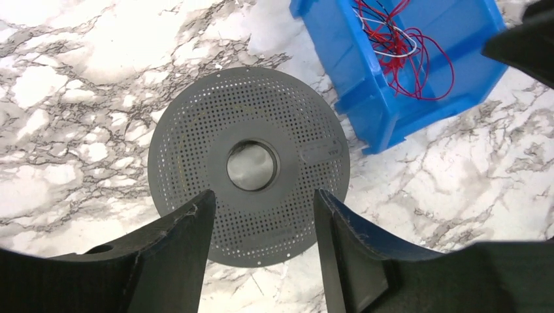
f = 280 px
Operator: how far away is pixel [283, 145] from pixel [104, 197]
Use meters.
Robot: 0.21 m
Operator: Estimate the distance from the camera to pixel [288, 276]. Use meters.
Robot: 0.35 m
Operator: How far back from the lens is pixel [485, 158] in meters?
Robot: 0.39 m
